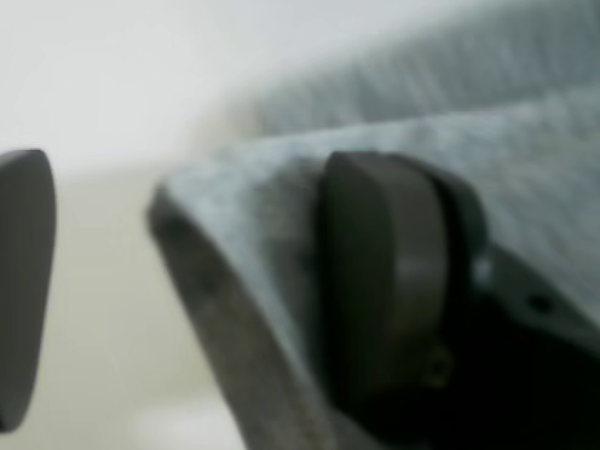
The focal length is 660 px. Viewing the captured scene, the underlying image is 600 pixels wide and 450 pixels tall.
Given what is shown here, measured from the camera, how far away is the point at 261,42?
167mm

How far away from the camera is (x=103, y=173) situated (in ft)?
0.591

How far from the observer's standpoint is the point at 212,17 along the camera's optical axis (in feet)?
0.557

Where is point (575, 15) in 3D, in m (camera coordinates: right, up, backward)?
(0.058, 0.045, -0.153)

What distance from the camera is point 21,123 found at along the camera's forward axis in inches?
7.31

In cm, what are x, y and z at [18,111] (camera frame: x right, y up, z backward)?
(-8.4, 3.4, -18.6)

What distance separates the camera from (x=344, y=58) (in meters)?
0.163

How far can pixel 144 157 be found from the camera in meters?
0.177

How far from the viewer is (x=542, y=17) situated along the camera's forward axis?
0.152 m

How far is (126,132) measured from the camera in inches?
7.00

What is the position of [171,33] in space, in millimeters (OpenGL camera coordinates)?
(-35, 51, -173)

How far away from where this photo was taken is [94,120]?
0.590 feet
